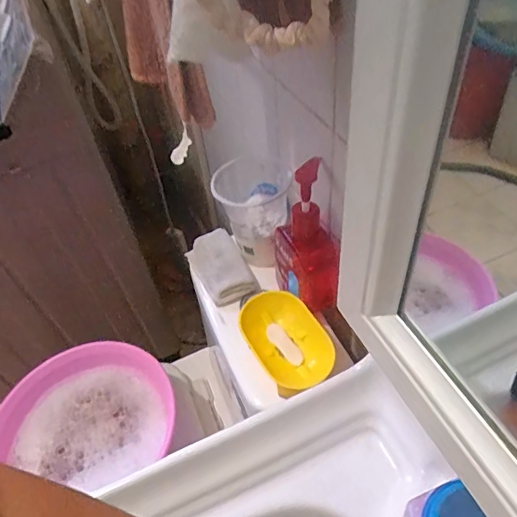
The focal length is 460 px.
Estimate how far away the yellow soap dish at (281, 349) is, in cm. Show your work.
Opposite edges: (258, 293), (317, 384)
Physical size ≈ 14.4 cm
Size in pixels = √((317 − 258)² + (384 − 293)²) = 108 px
Distance = focal length × physical size / size in pixels = 460 × 14.4 / 108 = 61.3 cm
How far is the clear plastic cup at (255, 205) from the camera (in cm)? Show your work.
Opposite edges: (252, 156), (252, 265)
Physical size ≈ 17.0 cm
Size in pixels = 265 − 156 = 109 px
Distance = focal length × physical size / size in pixels = 460 × 17.0 / 109 = 71.7 cm
